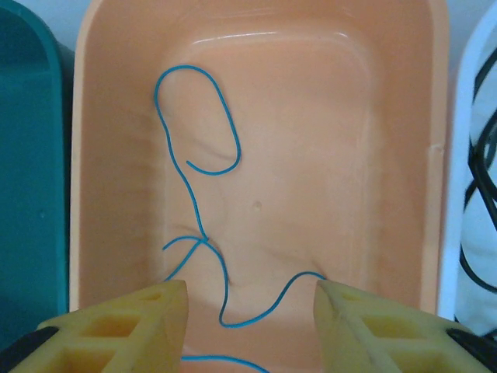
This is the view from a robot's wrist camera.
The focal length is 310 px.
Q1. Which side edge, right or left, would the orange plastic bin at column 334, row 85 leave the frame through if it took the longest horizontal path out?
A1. left

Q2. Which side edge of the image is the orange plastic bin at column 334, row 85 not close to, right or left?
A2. left

